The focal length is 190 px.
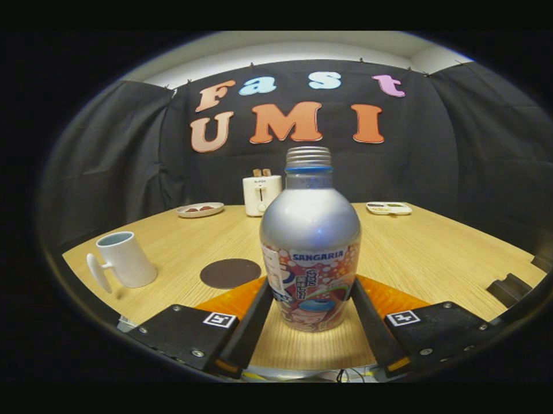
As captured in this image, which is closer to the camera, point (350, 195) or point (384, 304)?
point (384, 304)

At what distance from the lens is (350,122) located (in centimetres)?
82.7

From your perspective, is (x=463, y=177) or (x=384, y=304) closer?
(x=384, y=304)

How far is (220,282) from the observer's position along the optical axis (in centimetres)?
24.9

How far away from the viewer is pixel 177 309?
77mm

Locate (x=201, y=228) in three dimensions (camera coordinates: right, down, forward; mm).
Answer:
(-246, 77, 562)

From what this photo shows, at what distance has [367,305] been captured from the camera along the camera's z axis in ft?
0.29

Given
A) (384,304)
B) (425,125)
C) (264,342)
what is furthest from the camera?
(425,125)

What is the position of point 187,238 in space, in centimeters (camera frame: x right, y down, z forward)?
(-25.2, 9.7, 46.8)

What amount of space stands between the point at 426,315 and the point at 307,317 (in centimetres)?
9.2

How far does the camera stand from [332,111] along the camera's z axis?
0.84m

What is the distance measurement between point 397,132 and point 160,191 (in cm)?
153.5

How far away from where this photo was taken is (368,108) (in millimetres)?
782

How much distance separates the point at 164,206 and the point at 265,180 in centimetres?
89.1

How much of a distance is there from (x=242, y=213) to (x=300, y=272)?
2.308ft

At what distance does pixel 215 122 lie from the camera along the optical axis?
39.87 inches

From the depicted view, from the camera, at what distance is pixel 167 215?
797mm

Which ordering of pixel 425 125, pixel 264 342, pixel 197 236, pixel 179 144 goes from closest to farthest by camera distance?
pixel 264 342
pixel 197 236
pixel 425 125
pixel 179 144

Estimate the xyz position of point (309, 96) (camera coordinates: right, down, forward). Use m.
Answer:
(0.150, -0.714, 0.848)

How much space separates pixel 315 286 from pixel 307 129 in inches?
37.60

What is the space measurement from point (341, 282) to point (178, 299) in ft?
0.72

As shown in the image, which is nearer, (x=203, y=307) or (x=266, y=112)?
(x=203, y=307)

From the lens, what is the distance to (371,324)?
7.2cm
